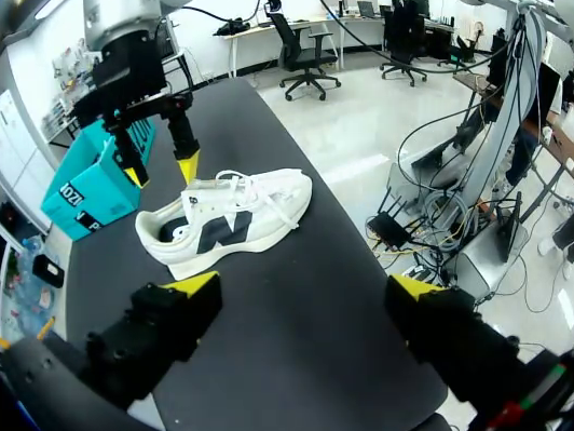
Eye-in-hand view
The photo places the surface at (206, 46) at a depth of 88.2 inches.
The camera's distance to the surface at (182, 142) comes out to 9.5 inches.
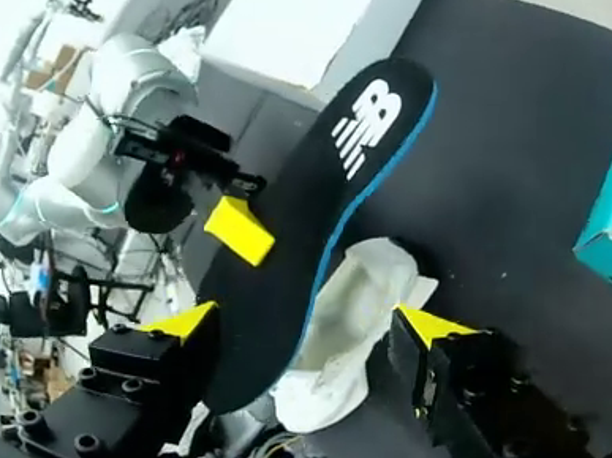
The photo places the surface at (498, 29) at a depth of 13.5 inches.
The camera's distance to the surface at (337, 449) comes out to 15.6 inches.
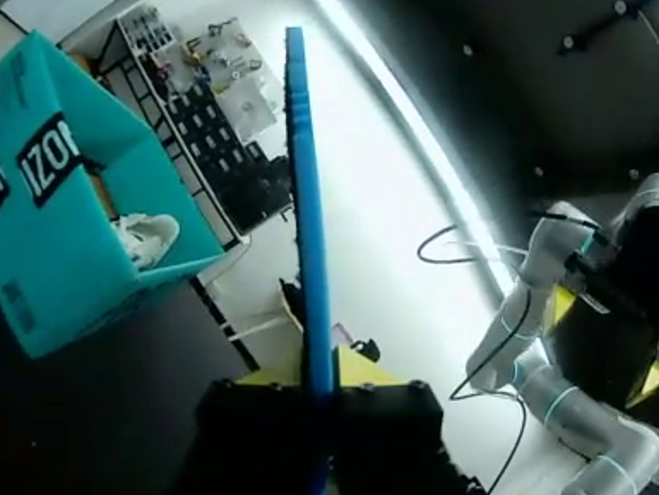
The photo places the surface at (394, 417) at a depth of 2.7 inches.
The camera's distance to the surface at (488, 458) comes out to 135.0 inches.
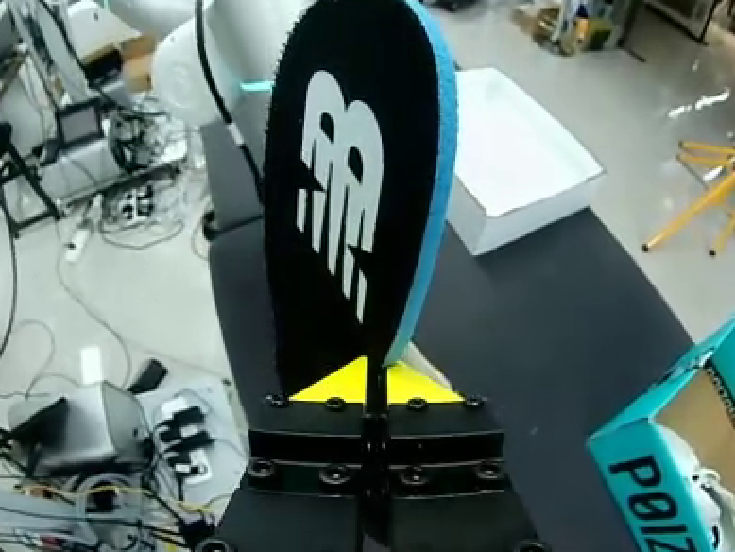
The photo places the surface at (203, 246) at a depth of 62.2 inches.
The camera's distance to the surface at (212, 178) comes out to 29.4 inches.
